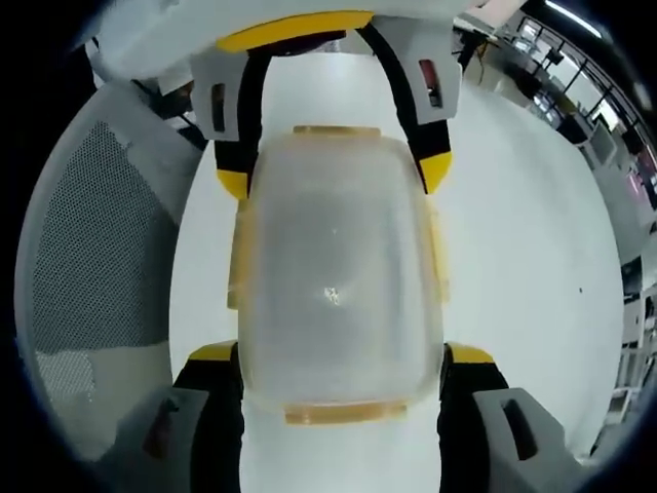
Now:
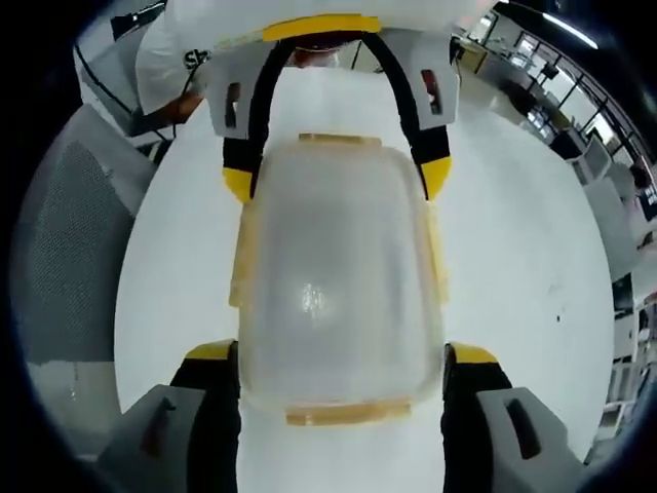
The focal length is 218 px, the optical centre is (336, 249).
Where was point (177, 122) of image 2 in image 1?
hidden
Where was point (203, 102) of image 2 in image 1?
hidden
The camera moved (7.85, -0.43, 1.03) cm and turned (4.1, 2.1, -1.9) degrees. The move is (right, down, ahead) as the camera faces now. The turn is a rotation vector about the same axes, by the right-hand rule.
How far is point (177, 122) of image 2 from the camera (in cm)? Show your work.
Match in image 1: hidden, so can't triangulate
Depth ≈ 34.3 cm
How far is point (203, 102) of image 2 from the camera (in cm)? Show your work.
Match in image 1: hidden, so can't triangulate
Depth ≈ 26.9 cm
